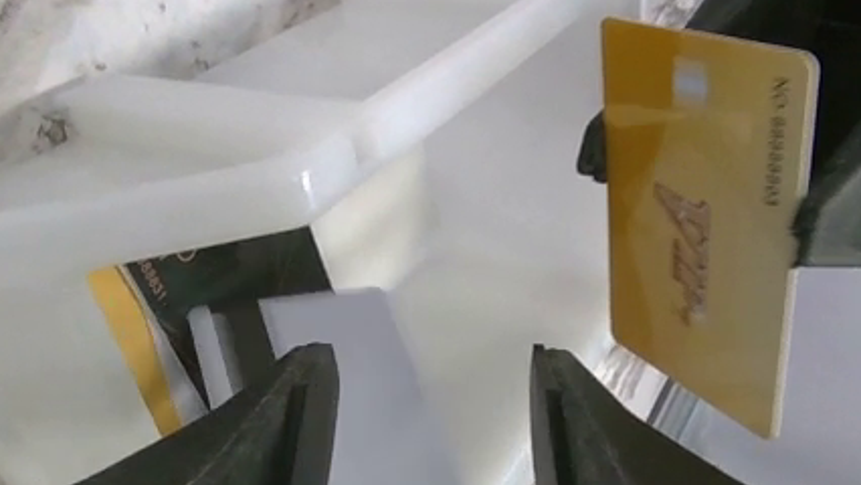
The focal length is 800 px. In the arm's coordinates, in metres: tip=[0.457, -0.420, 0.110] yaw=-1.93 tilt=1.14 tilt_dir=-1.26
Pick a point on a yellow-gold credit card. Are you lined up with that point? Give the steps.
Yellow-gold credit card: pixel (710, 114)
Spot straight below the gripper: (150, 297)
Gap right in the picture ≈ 0.041 m
Gap up in the picture ≈ 0.045 m
Picture right, in the arm's axes = (cos(yaw), sin(yaw)) = (cos(-1.93), sin(-1.93)) = (-0.352, -0.936)
Picture up, in the arm's axes = (-sin(yaw), cos(yaw)) = (0.936, -0.352)
Move = gap right × picture right + gap up × picture up = 0.041 × (-0.352, -0.936) + 0.045 × (0.936, -0.352) = (0.028, -0.054) m
Target = tip + move = (0.457, -0.420) + (0.028, -0.054) = (0.485, -0.474) m
Distance to move = √(0.028² + (-0.054)²) = 0.061 m
Lined up (within 0.02 m)? 0.061 ≥ 0.02, so no
